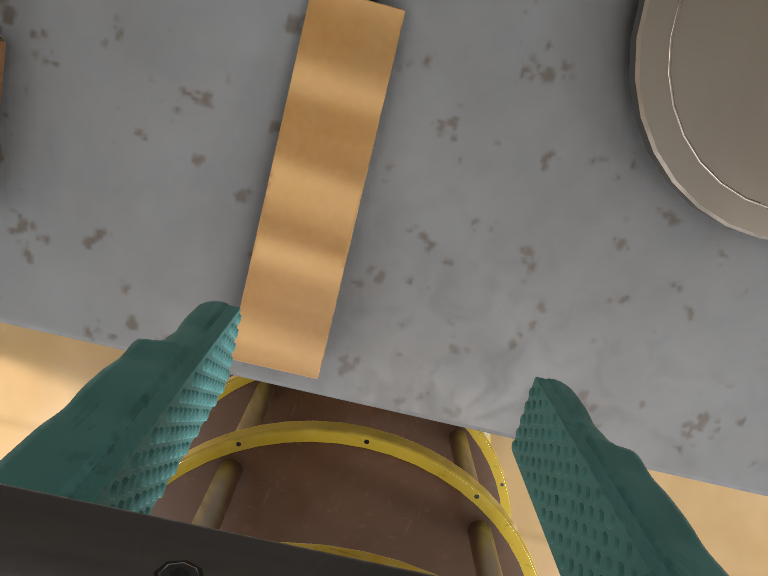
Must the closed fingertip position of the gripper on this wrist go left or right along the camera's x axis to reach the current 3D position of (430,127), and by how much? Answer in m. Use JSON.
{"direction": "right", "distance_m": 0.032}

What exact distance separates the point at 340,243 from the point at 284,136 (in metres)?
0.076

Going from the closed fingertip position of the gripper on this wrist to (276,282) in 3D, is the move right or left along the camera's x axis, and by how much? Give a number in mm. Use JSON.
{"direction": "left", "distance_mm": 69}

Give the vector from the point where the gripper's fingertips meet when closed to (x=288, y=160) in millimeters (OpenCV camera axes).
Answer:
(-60, -107, 230)

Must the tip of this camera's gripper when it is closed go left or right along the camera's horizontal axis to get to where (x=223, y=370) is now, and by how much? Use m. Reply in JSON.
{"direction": "left", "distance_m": 0.041}

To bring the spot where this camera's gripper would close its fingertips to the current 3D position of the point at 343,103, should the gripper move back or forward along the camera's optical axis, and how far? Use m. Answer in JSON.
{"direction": "forward", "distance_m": 0.228}

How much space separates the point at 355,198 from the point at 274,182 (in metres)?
0.053

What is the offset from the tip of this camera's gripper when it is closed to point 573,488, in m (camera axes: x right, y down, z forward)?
(0.042, 0.017, -0.045)

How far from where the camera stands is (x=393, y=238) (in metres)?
0.448

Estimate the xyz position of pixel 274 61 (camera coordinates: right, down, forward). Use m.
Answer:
(-0.071, -0.146, 0.419)

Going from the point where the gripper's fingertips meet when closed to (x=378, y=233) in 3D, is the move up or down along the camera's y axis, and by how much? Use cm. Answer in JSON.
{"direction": "up", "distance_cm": 6.4}

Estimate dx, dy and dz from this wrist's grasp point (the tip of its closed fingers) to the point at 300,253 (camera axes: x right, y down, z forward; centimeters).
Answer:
(-5.3, -4.8, 23.7)

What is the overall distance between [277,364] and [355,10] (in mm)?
231

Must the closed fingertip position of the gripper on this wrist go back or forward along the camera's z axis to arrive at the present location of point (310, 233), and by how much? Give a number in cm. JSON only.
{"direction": "forward", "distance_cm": 23.6}

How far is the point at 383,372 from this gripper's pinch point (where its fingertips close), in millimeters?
291

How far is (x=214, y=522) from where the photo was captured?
0.635m

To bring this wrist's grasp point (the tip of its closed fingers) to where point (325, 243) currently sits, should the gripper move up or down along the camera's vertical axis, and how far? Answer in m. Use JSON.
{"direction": "up", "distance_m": 0.055}

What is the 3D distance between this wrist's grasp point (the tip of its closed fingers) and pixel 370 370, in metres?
0.291

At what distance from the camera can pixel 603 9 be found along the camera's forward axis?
1.348ft

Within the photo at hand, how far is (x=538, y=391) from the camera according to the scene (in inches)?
6.94
